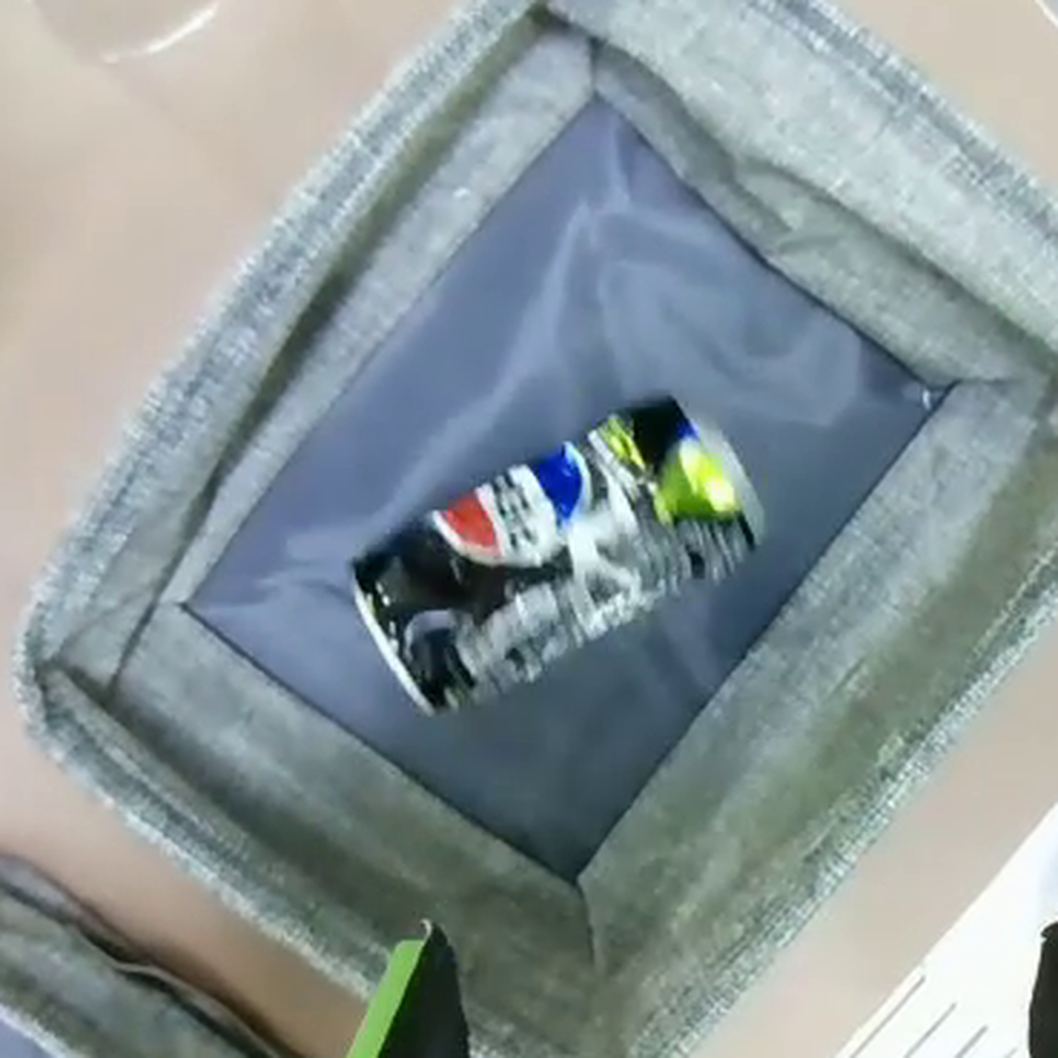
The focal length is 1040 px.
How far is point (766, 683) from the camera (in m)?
0.34
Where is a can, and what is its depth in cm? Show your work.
Location: (572, 543)
Edges: (379, 650), (735, 458)
Size in the image = sqrt((735 - 379)**2 + (650 - 458)**2) = 404 px
Physical size ~ 11.6 cm
Depth = focal length * physical size / size in the image = 1040 * 11.6 / 404 = 29.9 cm
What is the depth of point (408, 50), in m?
0.29
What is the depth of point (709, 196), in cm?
30.5
